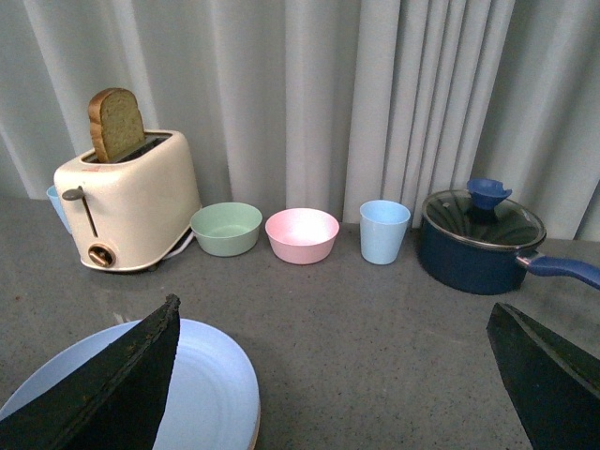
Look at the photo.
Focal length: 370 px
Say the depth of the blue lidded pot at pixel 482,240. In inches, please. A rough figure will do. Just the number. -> 19
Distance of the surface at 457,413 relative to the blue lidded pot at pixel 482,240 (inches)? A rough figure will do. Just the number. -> 9
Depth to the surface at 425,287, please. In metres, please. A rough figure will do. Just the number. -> 0.53
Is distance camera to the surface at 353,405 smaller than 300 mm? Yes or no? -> No.
